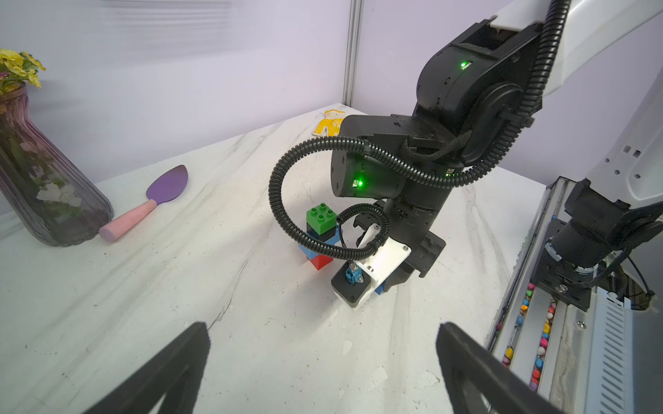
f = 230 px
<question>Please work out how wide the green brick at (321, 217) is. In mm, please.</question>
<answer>Maybe 38 mm.</answer>
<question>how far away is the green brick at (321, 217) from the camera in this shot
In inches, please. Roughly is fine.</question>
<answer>About 13 in.</answer>
